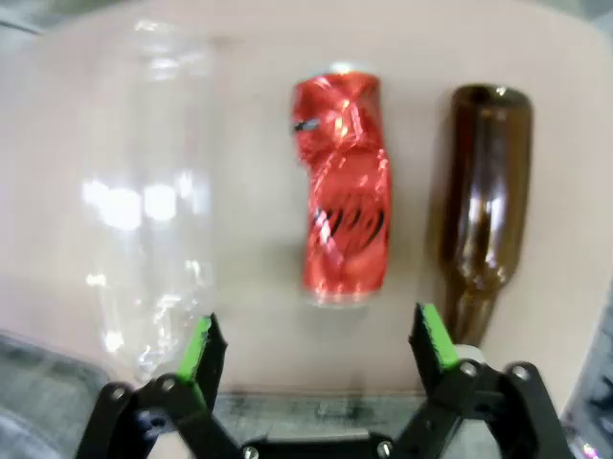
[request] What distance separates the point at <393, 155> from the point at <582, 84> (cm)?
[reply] 17.2 cm
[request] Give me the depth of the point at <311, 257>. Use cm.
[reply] 18.8 cm
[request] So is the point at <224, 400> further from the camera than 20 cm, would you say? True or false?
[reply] True
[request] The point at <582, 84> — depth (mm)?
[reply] 186 mm
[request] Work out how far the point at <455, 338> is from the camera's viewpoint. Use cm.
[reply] 20.2 cm
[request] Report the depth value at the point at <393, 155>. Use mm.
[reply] 215 mm
